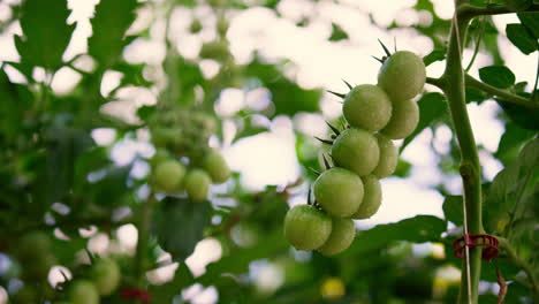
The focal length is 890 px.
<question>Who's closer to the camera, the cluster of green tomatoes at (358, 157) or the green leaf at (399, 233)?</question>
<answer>That's the cluster of green tomatoes.</answer>
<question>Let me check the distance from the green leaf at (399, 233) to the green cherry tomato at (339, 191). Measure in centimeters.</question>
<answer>It's about 12.2 cm.</answer>
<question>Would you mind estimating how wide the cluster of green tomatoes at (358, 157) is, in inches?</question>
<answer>Somewhere near 1.5 in.</answer>
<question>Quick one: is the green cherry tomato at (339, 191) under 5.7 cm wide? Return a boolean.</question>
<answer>True</answer>
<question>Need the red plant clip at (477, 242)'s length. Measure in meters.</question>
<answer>That's around 0.023 m.</answer>
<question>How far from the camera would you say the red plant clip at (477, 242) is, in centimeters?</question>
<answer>Its depth is about 43.9 cm.</answer>
